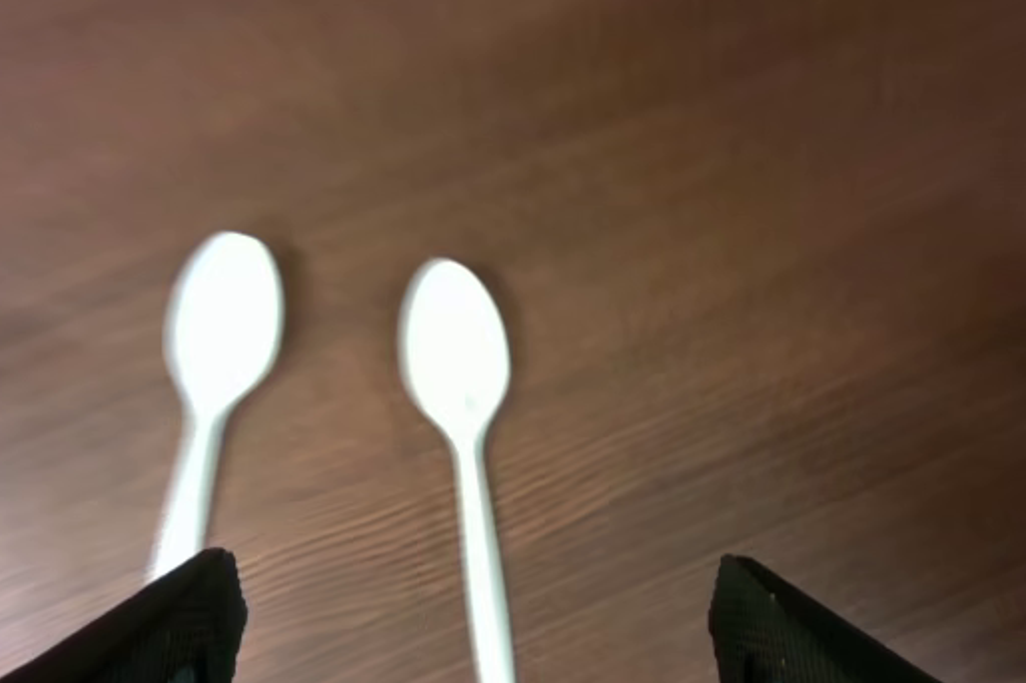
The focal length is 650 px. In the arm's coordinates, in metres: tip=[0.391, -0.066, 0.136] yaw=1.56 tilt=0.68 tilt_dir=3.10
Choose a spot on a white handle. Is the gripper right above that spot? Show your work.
White handle: at (484, 568)
Going straight down, the gripper lands at: (464, 541)
Gap right in the image ≈ 0.007 m
Gap up in the image ≈ -0.009 m
Image right, in the arm's axes = (cos(yaw), sin(yaw)) = (cos(1.56), sin(1.56)) = (0.011, 1.000)
Image up, in the arm's axes = (-sin(yaw), cos(yaw)) = (-1.000, 0.011)
Move = gap right × image right + gap up × image up = 0.007 × (0.011, 1.000) + (-0.009) × (-1.000, 0.011) = (0.009, 0.007) m
New position = tip + move = (0.391, -0.066) + (0.009, 0.007) = (0.400, -0.059) m
Distance to move = √(0.009² + 0.007²) = 0.011 m
Lined up (within 0.02 m)? 0.011 < 0.02, so yes
